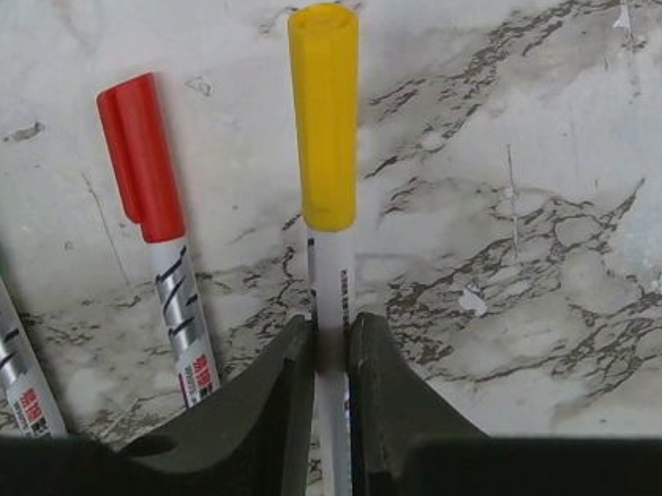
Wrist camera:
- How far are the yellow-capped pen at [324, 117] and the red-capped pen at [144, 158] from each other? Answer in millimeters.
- About 64 millimeters.
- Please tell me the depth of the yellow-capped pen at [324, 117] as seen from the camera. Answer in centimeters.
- 10.9 centimeters.
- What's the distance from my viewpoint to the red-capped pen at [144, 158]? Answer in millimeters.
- Close to 155 millimeters.
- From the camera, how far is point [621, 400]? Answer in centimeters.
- About 18.1 centimeters from the camera.
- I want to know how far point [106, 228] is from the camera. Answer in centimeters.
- Estimated at 16.9 centimeters.
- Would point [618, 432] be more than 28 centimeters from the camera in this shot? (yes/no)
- no
